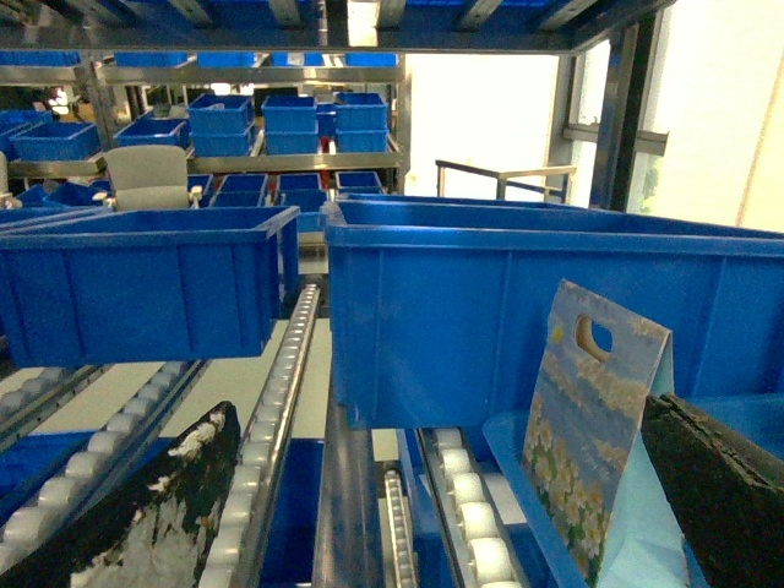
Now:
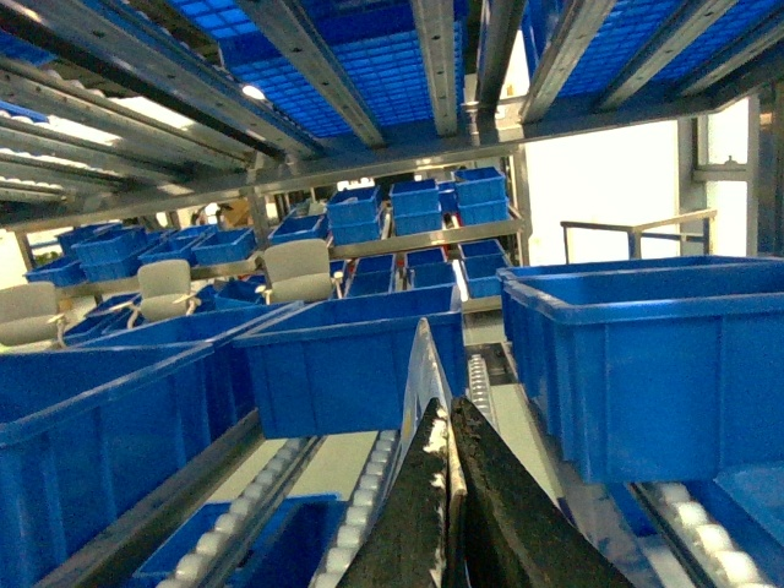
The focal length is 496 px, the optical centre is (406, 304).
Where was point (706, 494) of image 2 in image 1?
[478, 437]
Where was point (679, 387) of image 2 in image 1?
[459, 325]
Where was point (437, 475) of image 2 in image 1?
on the gripper
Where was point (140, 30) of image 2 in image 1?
out of view
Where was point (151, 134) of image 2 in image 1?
out of view
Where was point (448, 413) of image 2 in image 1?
on the gripper
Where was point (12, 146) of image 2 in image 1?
out of view
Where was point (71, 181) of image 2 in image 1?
out of view
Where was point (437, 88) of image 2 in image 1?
out of view
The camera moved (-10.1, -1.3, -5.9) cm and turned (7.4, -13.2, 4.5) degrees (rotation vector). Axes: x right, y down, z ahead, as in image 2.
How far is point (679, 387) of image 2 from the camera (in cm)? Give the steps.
Match in image 1: (459, 325)
Lens distortion: small
With the camera's turn undone = (459, 325) rotated by (-7.4, 13.2, -4.5) degrees = (586, 384)
Shift in x = 586 - 679 = -93 px
Pixels from centre = 586 - 406 = 180 px
Depth = (focal length · move right - pixels from centre · move ahead) / shift = (496 · (-10.1) - 180 · (-5.9)) / (-93) = (-5009.6 - (-1062)) / (-93) = -3947.6 / (-93) = 42.4 cm
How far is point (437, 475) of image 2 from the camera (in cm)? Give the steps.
Match in image 1: it moves with the camera, so can't triangulate
Depth by eye ≈ 7.4 cm
